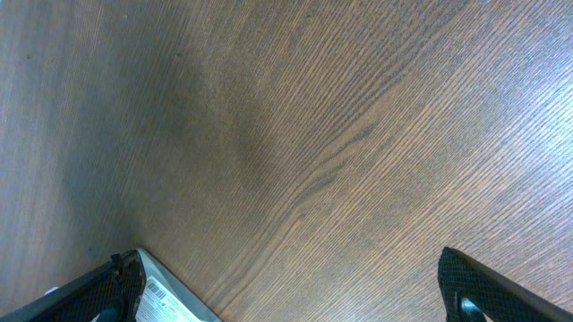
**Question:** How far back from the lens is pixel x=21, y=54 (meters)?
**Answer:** 0.353 m

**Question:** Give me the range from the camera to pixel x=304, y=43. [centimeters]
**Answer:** 22.8 cm

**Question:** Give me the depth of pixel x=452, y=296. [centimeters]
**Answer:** 8.3 cm

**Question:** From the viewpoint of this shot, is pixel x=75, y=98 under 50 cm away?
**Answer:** yes

